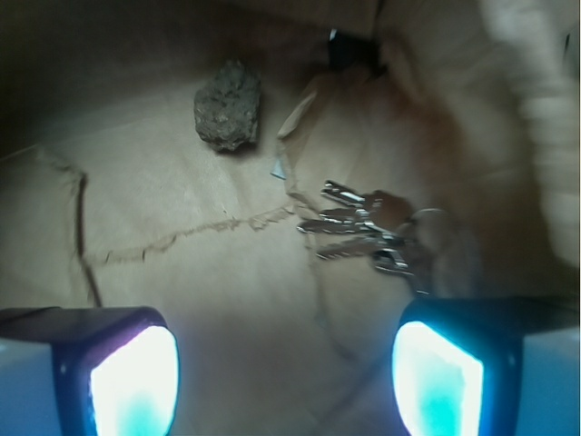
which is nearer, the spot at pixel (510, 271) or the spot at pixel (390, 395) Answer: The spot at pixel (510, 271).
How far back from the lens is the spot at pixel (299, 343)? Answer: 0.146 m.
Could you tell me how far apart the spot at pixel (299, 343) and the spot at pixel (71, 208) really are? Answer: 0.126 m.
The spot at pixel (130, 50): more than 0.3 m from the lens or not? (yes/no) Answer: No.
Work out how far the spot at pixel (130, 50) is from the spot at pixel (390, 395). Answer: 0.211 m.
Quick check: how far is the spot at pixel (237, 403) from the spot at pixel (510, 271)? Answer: 0.135 m.
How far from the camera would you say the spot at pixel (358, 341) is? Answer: 0.150 m.
